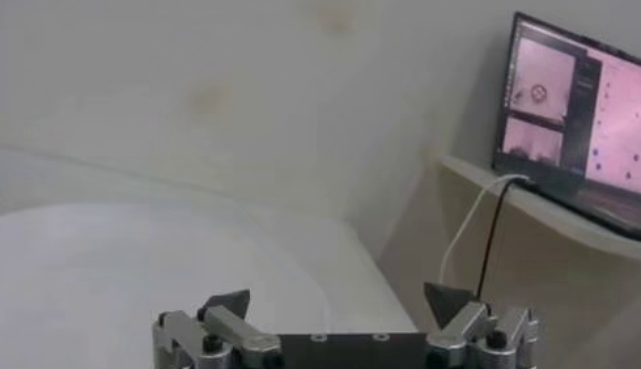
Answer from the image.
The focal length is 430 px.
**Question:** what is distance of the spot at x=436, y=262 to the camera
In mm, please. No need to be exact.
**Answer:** 823

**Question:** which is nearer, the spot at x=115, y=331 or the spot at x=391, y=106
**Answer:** spot at x=115, y=331

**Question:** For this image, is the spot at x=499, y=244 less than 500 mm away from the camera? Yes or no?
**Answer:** no

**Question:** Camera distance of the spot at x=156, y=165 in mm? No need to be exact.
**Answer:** 666

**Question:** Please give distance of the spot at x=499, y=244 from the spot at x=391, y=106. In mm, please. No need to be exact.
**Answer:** 331

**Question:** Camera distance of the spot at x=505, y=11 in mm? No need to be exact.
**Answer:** 712

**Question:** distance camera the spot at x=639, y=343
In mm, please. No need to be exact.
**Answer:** 943

